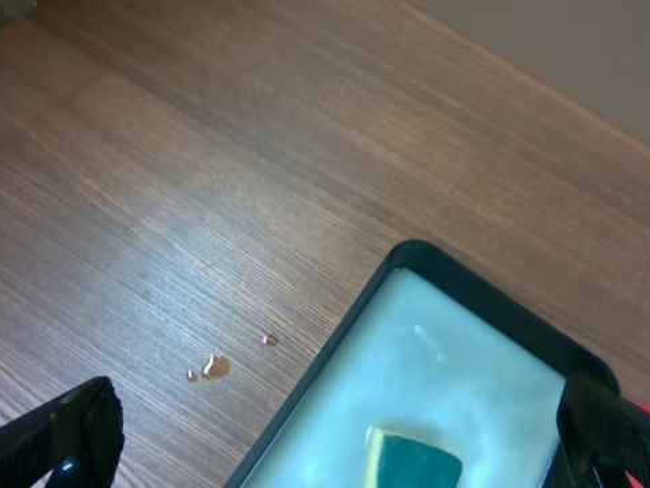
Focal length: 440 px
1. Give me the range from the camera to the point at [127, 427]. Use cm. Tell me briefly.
The point at [127, 427] lies at roughly 28.6 centimeters from the camera.
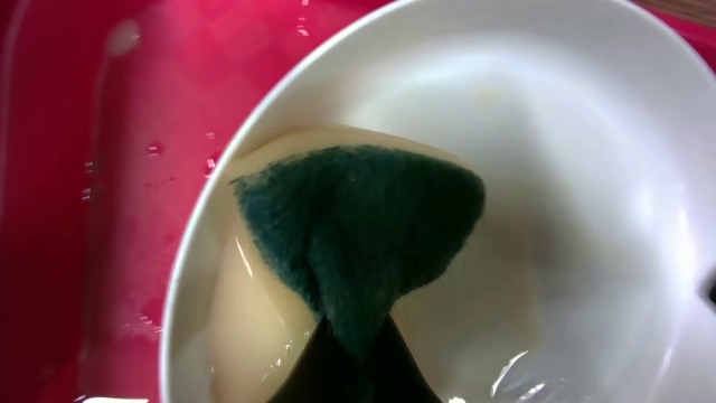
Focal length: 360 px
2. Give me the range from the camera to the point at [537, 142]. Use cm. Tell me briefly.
The point at [537, 142] lies at roughly 11.0 centimeters from the camera.
